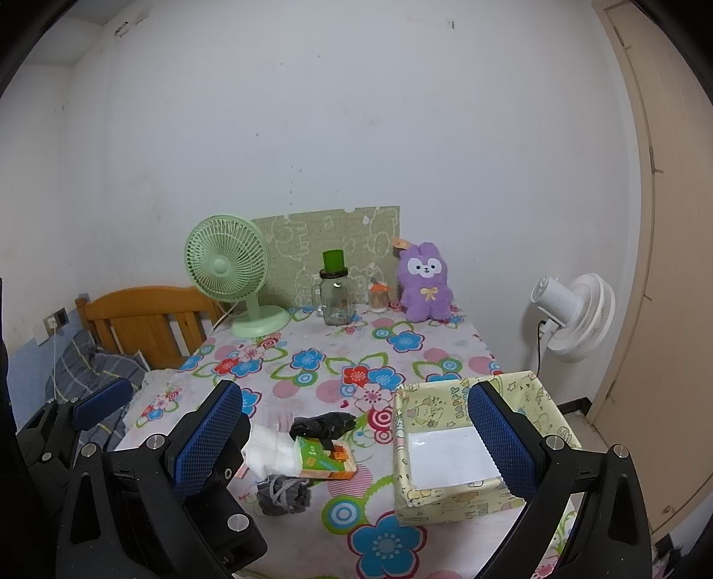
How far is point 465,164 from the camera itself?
25.89 inches

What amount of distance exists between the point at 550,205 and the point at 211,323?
121.3 cm

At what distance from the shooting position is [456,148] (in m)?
0.64

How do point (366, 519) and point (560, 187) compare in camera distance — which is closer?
point (366, 519)

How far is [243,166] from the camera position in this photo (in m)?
0.68

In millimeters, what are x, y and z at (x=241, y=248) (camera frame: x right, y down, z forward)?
(-247, -125, 556)

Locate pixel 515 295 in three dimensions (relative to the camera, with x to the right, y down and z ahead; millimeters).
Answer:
(537, -32, 803)

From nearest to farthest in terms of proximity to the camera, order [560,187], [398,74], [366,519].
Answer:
[366,519], [398,74], [560,187]

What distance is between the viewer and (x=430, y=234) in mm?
746

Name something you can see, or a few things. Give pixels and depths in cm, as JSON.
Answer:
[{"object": "open yellow-green box", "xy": [401, 445], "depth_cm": 24.1}, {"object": "purple plush", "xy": [423, 283], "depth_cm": 67.6}, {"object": "green-orange tissue pack", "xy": [325, 458], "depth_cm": 29.5}, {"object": "white folded cloth", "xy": [272, 450], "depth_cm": 30.6}]

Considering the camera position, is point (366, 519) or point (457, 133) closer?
point (366, 519)

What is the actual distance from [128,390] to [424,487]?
1.050 feet

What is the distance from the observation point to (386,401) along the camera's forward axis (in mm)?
435

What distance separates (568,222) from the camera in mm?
690

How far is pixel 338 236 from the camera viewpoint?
761mm

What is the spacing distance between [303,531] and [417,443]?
0.19m

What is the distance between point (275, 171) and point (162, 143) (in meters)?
0.45

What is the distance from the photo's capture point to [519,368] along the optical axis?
0.92 meters
